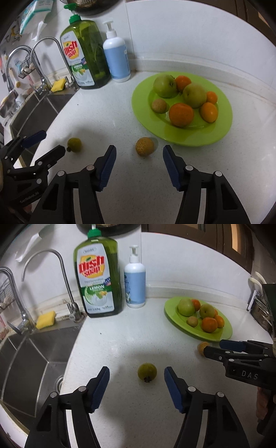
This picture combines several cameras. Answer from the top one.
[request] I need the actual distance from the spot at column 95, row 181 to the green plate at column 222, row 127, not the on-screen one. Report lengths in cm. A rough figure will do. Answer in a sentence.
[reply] The distance separating the spot at column 95, row 181 and the green plate at column 222, row 127 is roughly 20 cm.
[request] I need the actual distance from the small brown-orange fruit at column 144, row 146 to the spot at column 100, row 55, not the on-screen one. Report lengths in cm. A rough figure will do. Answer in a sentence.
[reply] The distance separating the small brown-orange fruit at column 144, row 146 and the spot at column 100, row 55 is roughly 27 cm.
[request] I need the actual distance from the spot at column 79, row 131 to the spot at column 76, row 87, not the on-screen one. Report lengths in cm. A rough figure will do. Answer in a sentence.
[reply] The distance separating the spot at column 79, row 131 and the spot at column 76, row 87 is roughly 24 cm.
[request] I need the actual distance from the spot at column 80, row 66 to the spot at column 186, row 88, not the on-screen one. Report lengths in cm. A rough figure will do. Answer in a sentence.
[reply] The distance separating the spot at column 80, row 66 and the spot at column 186, row 88 is roughly 27 cm.
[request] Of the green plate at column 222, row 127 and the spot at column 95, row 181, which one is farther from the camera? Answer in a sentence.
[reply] For the spot at column 95, row 181 versus the green plate at column 222, row 127, the deeper object is the green plate at column 222, row 127.
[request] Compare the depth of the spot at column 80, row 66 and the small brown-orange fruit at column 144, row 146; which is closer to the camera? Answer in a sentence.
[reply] In the depth comparison of the spot at column 80, row 66 and the small brown-orange fruit at column 144, row 146, the closer one is the small brown-orange fruit at column 144, row 146.
